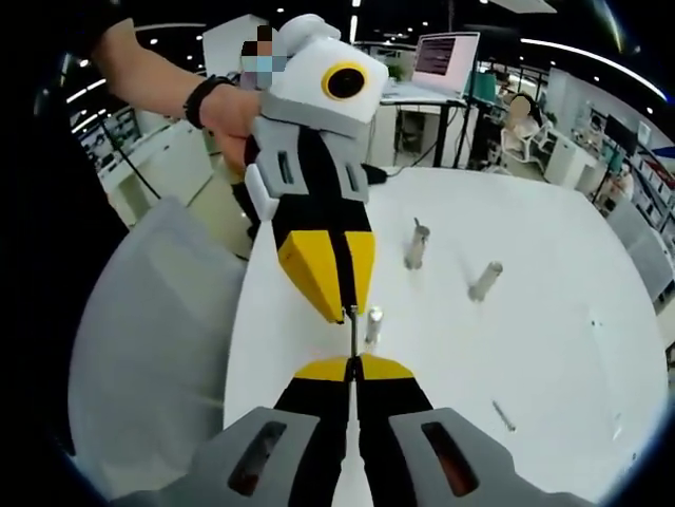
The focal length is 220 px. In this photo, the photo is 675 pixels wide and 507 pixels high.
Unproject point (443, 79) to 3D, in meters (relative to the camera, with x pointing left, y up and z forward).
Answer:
(-0.291, 0.548, 0.479)

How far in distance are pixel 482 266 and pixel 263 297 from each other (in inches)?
12.81

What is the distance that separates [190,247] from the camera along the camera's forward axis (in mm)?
238

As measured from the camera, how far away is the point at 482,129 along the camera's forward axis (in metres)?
1.636

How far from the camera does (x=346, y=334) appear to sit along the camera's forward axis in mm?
246

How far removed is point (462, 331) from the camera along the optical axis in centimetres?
23.9

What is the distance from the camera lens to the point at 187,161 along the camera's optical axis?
1735 millimetres

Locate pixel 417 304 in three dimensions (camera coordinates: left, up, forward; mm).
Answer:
(-86, -59, 269)

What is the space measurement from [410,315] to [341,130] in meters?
0.215

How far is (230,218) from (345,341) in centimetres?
179.4

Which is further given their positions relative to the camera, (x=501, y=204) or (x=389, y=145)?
(x=389, y=145)

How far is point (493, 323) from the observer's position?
241 millimetres

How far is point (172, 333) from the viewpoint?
182mm

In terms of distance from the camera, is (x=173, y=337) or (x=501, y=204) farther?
(x=501, y=204)

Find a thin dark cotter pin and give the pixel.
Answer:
(353,334)

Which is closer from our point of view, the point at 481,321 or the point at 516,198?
the point at 481,321

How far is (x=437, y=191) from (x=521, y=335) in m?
0.331

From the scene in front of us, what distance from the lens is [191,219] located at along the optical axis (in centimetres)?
24.8
